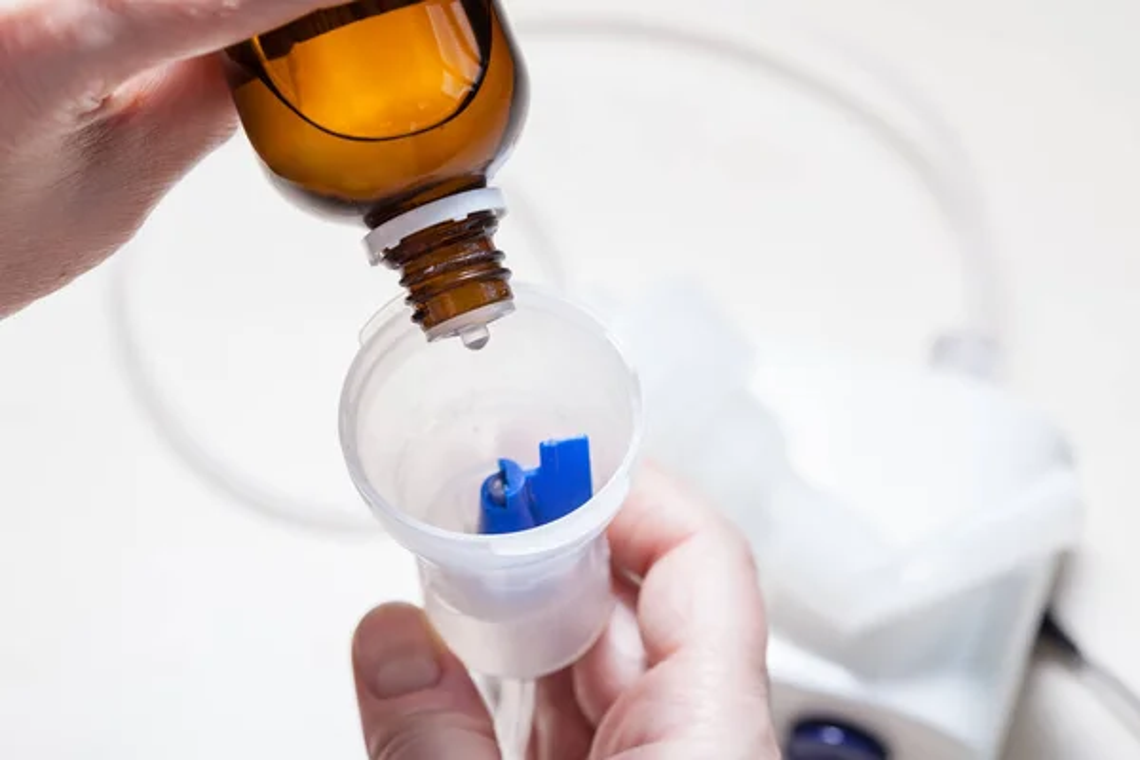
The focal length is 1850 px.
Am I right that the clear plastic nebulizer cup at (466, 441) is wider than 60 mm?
no

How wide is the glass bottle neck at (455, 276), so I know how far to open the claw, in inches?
around 0.7 in

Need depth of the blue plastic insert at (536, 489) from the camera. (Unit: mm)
around 276 mm

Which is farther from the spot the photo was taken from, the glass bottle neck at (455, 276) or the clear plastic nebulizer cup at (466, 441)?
the clear plastic nebulizer cup

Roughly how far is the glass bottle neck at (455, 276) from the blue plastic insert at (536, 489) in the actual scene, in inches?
around 1.6 in

